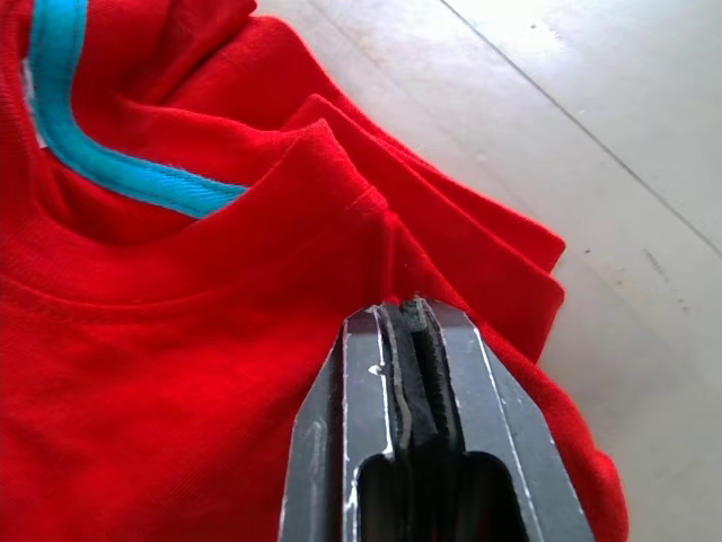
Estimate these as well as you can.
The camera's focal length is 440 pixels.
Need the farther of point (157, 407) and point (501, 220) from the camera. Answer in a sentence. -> Comparing how far point (157, 407) and point (501, 220) are from the camera, the farther is point (501, 220).
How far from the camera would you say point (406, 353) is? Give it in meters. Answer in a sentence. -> Seen from the camera, point (406, 353) lies at a depth of 0.072 m.
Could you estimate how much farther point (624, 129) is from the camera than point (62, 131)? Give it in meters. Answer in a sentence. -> Point (624, 129) sits deeper in the scene than point (62, 131), by 0.024 m.
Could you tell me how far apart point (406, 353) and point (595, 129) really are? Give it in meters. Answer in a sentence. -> The estimated distance from point (595, 129) to point (406, 353) is 0.121 m.
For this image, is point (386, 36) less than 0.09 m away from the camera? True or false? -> false
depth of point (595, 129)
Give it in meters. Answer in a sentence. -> Measured from the camera, point (595, 129) is 0.147 m away.
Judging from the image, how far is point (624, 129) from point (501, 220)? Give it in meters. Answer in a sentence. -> Taking depth into account, point (624, 129) and point (501, 220) are 0.072 m apart.
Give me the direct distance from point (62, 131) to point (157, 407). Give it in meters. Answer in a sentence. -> Taking depth into account, point (62, 131) and point (157, 407) are 0.086 m apart.
